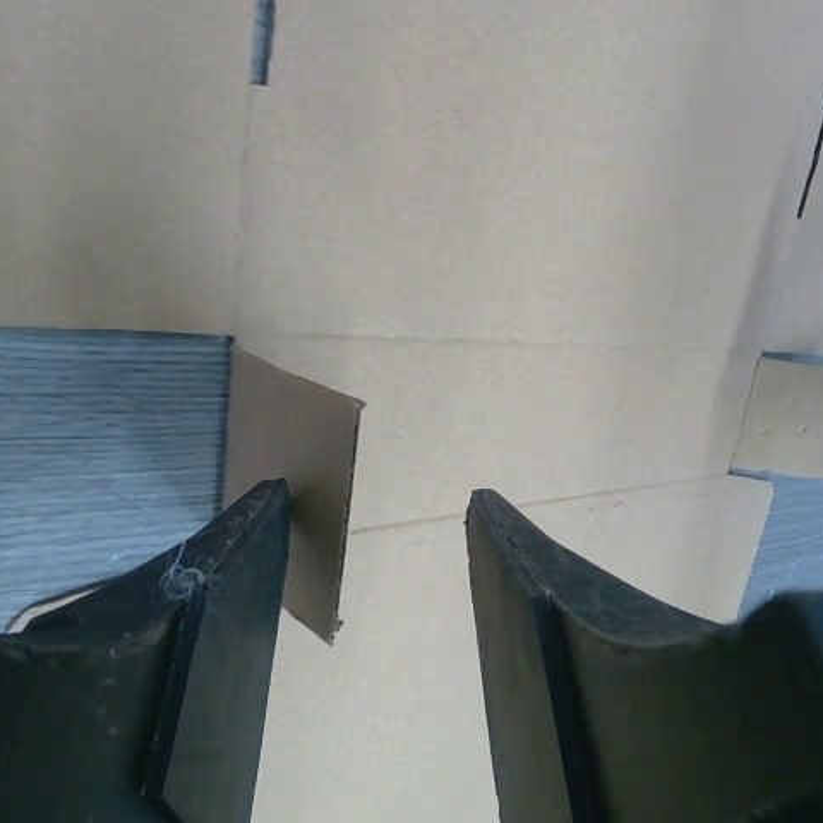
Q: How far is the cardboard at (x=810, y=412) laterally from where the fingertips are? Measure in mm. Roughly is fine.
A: 226 mm to the right
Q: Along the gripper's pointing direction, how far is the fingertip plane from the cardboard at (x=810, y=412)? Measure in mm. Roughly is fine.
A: around 141 mm
